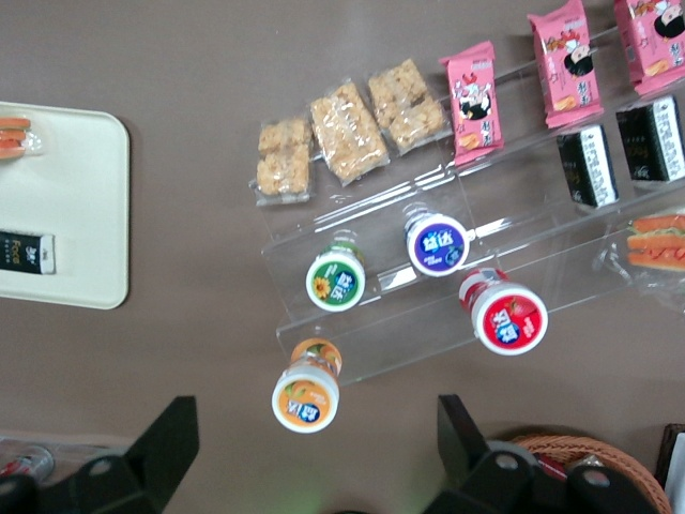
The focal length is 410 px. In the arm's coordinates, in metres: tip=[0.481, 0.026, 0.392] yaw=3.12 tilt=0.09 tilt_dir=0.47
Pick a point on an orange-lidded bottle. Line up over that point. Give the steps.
Orange-lidded bottle: pixel (307, 393)
Going straight down, the gripper lands at: (357, 272)
Error right in the image: about -0.038 m
Error up in the image: about -0.087 m
Image right, in the arm's axes = (cos(yaw), sin(yaw)) = (cos(3.12), sin(3.12)) = (-1.000, 0.022)
Image up, in the arm's axes = (-sin(yaw), cos(yaw)) = (-0.022, -1.000)
Move = error right * image right + error up * image up = -0.038 * (-1.000, 0.022) + (-0.087) * (-0.022, -1.000) = (0.040, 0.086) m
New position = tip + move = (0.481, 0.026) + (0.040, 0.086) = (0.521, 0.112) m
Distance to move = sqrt(0.040^2 + 0.086^2) = 0.095 m
Already lined up (within 0.02 m)? 0.095 >= 0.02, so no
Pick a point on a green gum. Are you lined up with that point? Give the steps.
Green gum: pixel (335, 278)
Going straight down, the gripper lands at: (357, 272)
Error right in the image: about -0.021 m
Error up in the image: about -0.005 m
Image right, in the arm's axes = (cos(yaw), sin(yaw)) = (cos(3.12), sin(3.12)) = (-1.000, 0.022)
Image up, in the arm's axes = (-sin(yaw), cos(yaw)) = (-0.022, -1.000)
Move = error right * image right + error up * image up = -0.021 * (-1.000, 0.022) + (-0.005) * (-0.022, -1.000) = (0.021, 0.005) m
New position = tip + move = (0.481, 0.026) + (0.021, 0.005) = (0.502, 0.031) m
Distance to move = sqrt(0.021^2 + 0.005^2) = 0.022 m
Lined up (within 0.02 m)? 0.022 >= 0.02, so no
